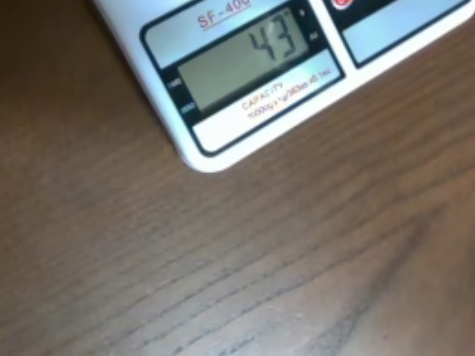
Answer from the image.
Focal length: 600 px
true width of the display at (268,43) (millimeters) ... 20
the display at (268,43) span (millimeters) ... 50
